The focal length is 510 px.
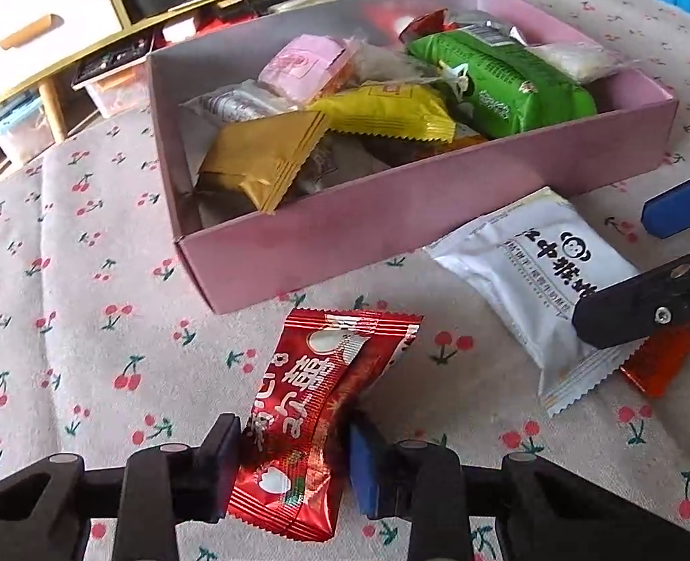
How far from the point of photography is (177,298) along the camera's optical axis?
8.36 inches

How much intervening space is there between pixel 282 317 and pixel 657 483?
0.15 m

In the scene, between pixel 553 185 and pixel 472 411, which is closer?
pixel 472 411

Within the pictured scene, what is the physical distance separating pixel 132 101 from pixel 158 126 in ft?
3.04

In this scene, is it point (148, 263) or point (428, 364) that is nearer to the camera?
point (428, 364)

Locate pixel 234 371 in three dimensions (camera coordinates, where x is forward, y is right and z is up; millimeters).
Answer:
(185, -41, -34)

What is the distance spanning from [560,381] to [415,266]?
76mm

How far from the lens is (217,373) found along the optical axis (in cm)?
18.6

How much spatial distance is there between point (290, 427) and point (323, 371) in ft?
0.06

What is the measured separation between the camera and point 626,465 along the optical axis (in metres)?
0.14

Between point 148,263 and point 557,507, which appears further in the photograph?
point 148,263

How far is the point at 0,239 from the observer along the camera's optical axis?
26.5 cm

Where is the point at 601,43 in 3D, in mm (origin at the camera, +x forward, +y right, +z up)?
(336, 211, 191)

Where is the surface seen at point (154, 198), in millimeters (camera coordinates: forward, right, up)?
(259, -103, 46)

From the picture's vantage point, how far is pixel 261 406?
5.48 inches

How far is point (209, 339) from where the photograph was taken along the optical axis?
0.20 meters

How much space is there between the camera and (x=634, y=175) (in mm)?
233

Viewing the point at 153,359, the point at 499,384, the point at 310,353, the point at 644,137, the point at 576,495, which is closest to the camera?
the point at 576,495

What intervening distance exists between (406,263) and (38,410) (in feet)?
0.56

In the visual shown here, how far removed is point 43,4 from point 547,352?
101.8 centimetres

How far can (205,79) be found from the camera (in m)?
0.31

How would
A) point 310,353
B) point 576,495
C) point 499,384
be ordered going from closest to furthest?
point 576,495, point 310,353, point 499,384

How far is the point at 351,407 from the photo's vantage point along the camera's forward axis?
141 mm
